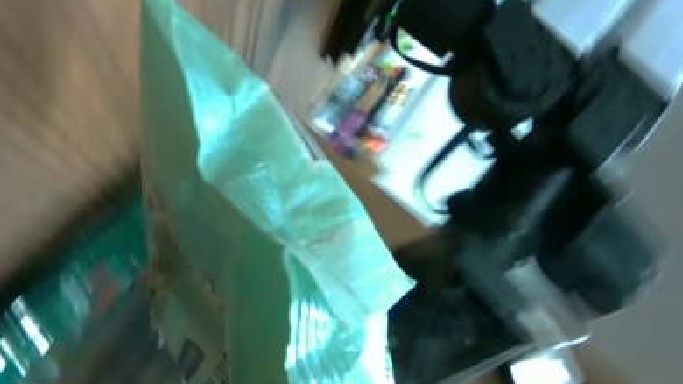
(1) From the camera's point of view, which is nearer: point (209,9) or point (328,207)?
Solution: point (328,207)
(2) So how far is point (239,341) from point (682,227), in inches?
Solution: 115.7
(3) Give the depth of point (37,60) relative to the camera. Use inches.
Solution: 4.8
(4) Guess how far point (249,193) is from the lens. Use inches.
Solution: 3.0
